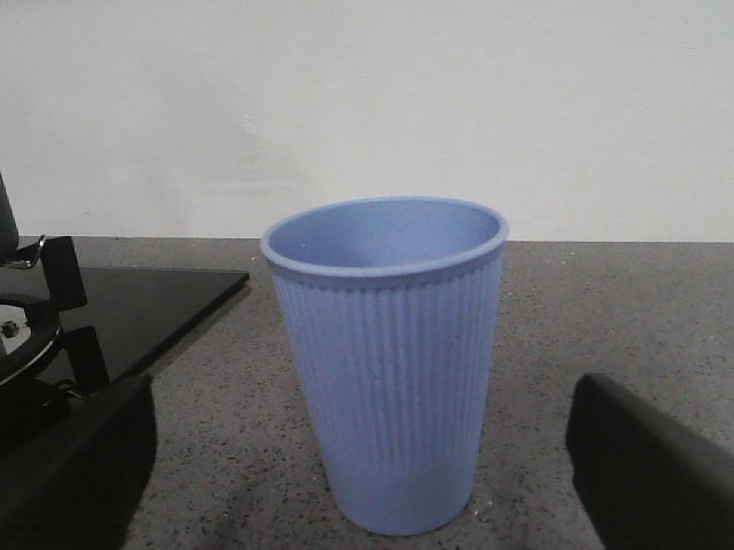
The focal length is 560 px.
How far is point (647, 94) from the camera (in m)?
0.426
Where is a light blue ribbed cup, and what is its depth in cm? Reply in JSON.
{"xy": [388, 281], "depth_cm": 15.5}
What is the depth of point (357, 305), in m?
0.159
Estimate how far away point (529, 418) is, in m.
0.262
